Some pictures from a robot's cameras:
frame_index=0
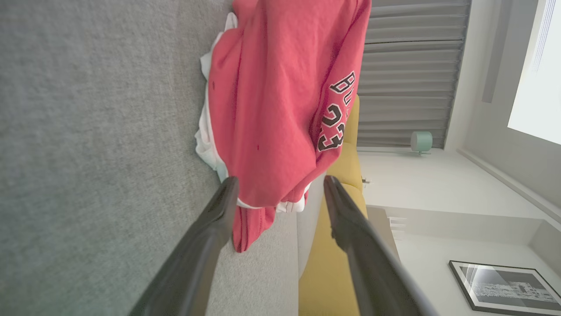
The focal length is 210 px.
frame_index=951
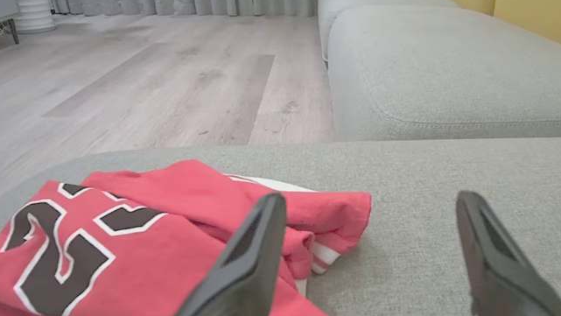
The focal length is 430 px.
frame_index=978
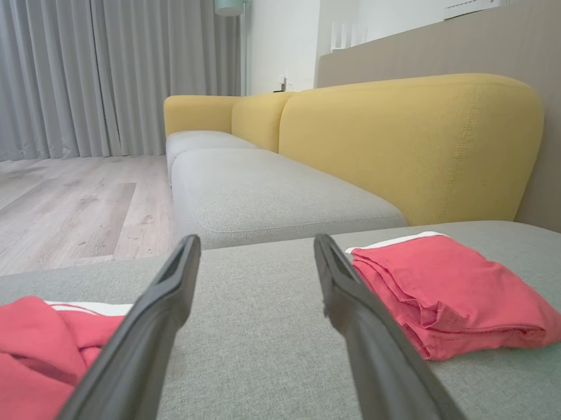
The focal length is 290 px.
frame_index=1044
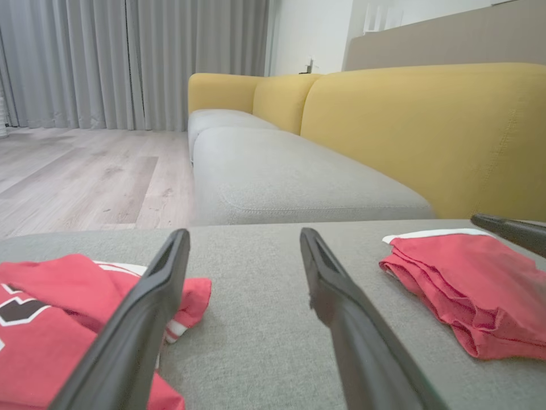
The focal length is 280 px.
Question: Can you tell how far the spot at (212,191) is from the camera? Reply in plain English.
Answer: I'd say 0.702 m.

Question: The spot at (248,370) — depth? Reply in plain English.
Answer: 0.189 m from the camera.

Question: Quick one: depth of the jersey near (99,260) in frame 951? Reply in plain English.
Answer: Depth: 0.212 m.

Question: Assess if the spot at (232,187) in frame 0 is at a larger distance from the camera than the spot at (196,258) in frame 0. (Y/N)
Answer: Y

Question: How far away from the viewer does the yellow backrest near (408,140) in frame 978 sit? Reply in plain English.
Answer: The depth is 0.812 m.

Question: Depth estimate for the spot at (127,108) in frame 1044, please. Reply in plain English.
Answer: The depth is 3.186 m.

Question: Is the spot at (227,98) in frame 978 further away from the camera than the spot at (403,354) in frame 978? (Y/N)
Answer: Y

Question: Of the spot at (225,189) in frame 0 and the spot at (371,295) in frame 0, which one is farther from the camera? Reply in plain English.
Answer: The spot at (225,189) in frame 0 is deeper.

